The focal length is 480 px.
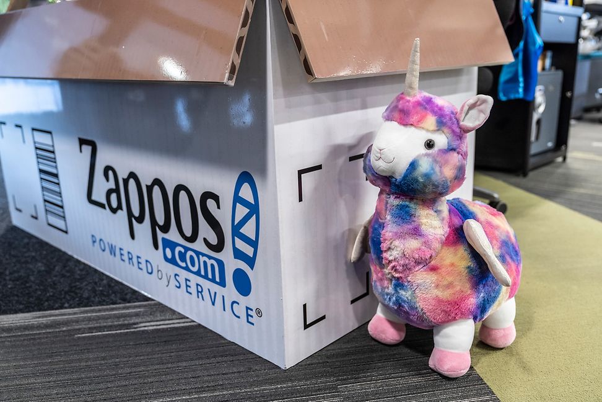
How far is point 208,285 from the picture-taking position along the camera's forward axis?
1.03 meters

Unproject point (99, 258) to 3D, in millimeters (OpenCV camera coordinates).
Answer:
(-577, 164, 1374)

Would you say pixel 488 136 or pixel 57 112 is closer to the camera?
pixel 57 112

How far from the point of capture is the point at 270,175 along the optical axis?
32.8 inches

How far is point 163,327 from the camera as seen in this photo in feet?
3.55

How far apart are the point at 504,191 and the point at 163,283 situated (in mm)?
1486

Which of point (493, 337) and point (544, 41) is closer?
point (493, 337)

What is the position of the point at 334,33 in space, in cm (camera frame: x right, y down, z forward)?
(5, -27, 78)

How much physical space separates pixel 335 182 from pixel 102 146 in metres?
0.65

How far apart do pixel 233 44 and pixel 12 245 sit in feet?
4.19

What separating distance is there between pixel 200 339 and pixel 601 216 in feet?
4.83

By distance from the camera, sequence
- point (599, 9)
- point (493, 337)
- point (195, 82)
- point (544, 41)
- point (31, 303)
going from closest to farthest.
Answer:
point (195, 82) → point (493, 337) → point (31, 303) → point (544, 41) → point (599, 9)

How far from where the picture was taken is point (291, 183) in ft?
2.79

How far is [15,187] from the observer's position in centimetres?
170

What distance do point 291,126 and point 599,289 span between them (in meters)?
0.90

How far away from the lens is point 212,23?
2.46 ft

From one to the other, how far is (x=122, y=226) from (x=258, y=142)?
59 centimetres

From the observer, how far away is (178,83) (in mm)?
852

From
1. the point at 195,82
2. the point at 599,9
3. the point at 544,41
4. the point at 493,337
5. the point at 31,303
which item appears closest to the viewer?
the point at 195,82

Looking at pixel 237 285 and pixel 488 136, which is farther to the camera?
pixel 488 136

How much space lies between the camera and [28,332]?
1085 millimetres

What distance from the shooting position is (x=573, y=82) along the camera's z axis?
2.38 meters

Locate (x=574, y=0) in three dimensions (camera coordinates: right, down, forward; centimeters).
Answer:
(135, -99, 238)
